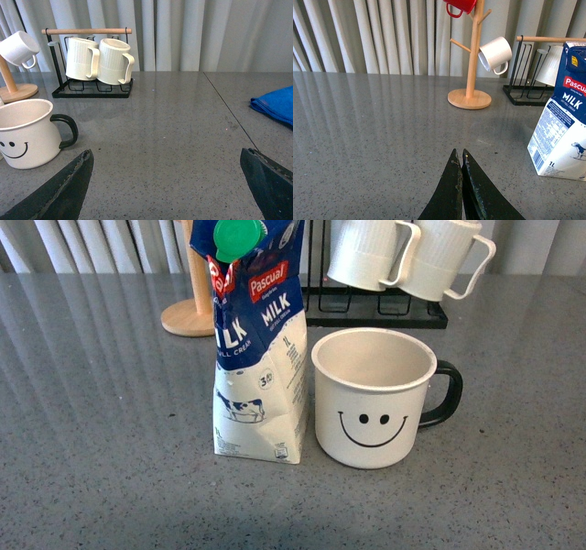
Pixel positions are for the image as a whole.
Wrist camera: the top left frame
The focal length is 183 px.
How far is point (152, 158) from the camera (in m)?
0.307
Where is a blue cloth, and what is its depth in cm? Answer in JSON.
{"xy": [274, 105], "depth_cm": 41.9}
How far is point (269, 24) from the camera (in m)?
0.653
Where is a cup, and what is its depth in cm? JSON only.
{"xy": [27, 133], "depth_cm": 25.7}
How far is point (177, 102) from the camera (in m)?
0.486
